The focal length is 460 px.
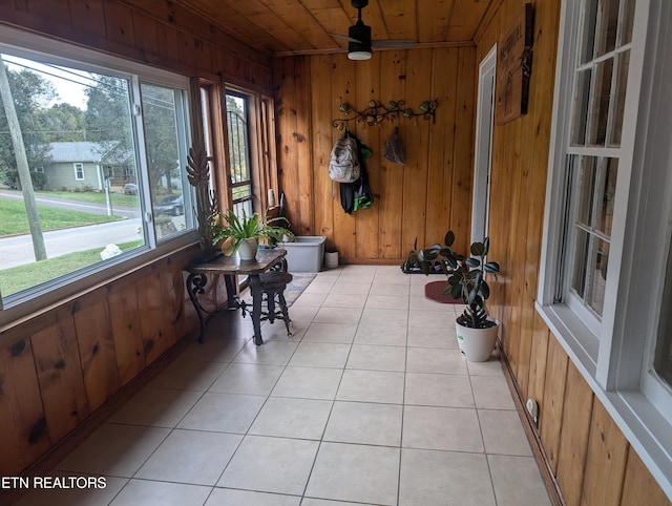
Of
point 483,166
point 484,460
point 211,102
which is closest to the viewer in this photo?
point 484,460

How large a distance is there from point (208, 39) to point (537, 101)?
253cm

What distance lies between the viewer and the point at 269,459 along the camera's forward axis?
2053 mm

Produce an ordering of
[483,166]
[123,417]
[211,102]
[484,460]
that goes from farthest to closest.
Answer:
[483,166]
[211,102]
[123,417]
[484,460]

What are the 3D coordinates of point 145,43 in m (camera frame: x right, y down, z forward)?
(-1.14, -1.25, 2.72)

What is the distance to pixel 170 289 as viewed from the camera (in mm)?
3057

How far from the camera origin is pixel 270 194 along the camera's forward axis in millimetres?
5086

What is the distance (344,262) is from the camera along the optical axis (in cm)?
543

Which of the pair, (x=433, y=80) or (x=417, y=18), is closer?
(x=417, y=18)

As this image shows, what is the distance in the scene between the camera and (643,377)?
4.18 ft

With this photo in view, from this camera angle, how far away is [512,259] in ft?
8.70

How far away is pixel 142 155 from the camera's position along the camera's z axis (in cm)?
280

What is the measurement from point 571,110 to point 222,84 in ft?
9.34

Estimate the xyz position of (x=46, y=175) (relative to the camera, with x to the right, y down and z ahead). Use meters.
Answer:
(-1.32, -0.35, 2.09)

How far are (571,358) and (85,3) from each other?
267 cm

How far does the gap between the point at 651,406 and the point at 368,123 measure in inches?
166

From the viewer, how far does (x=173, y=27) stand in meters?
3.03

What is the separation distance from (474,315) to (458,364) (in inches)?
12.9

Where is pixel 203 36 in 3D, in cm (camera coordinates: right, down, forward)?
(-100, -163, 343)

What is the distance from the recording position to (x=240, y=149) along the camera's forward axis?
4.63 meters

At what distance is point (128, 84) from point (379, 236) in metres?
3.23

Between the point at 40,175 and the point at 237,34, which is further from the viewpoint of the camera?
the point at 237,34
